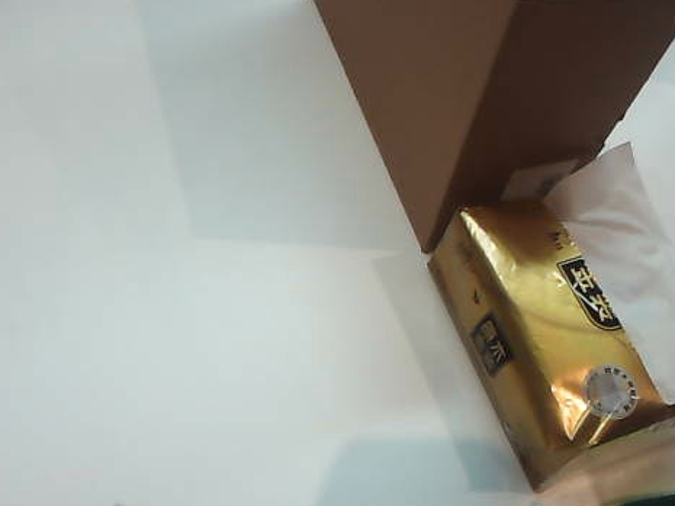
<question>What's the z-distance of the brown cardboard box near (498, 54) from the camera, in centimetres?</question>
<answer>26.2 centimetres, roughly.</answer>
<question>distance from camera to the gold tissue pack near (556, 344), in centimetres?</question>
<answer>Its depth is about 29.3 centimetres.</answer>
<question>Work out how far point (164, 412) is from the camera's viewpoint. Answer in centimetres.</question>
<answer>31.6 centimetres from the camera.</answer>
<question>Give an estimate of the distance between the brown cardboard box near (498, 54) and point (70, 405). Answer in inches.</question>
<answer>~9.6 inches</answer>
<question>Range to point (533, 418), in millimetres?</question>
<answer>295 millimetres from the camera.</answer>
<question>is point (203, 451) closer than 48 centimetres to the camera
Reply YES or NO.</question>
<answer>YES</answer>
